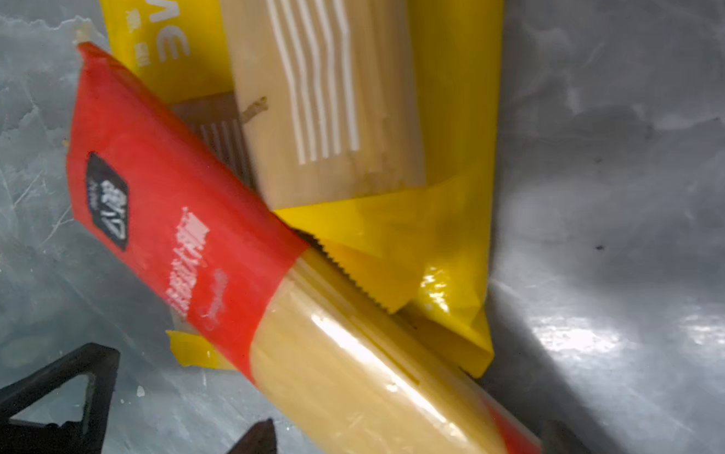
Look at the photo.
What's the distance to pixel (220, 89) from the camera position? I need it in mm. 165
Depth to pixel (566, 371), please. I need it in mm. 130
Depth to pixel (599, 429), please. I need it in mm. 128
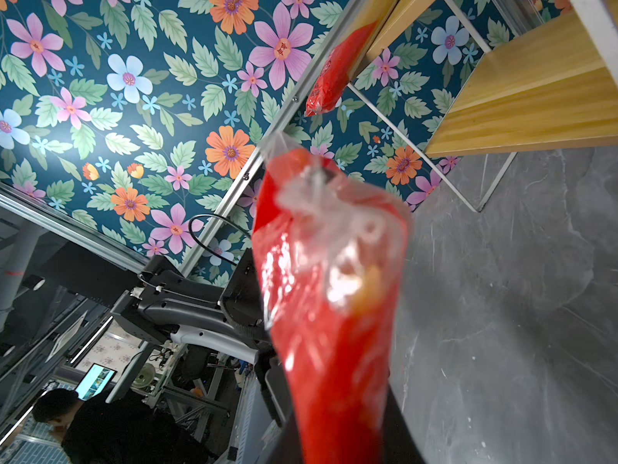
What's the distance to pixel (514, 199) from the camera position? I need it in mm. 401
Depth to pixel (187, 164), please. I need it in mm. 685
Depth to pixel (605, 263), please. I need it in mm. 257
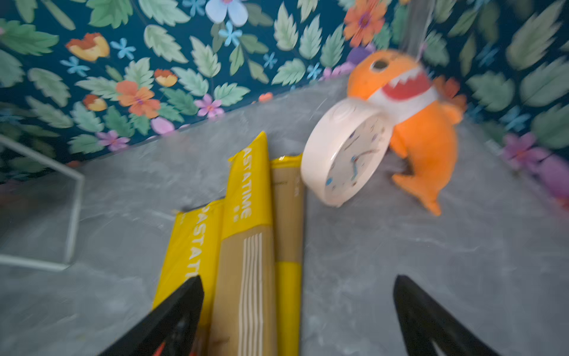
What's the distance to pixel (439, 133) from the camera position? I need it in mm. 248
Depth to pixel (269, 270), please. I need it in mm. 214
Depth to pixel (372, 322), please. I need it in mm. 213
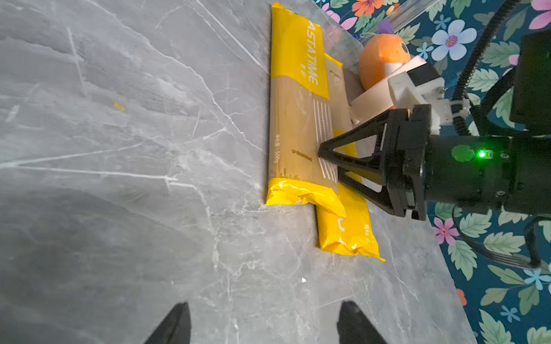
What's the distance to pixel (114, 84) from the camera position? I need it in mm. 182
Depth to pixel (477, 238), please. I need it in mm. 583
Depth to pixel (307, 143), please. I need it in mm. 281
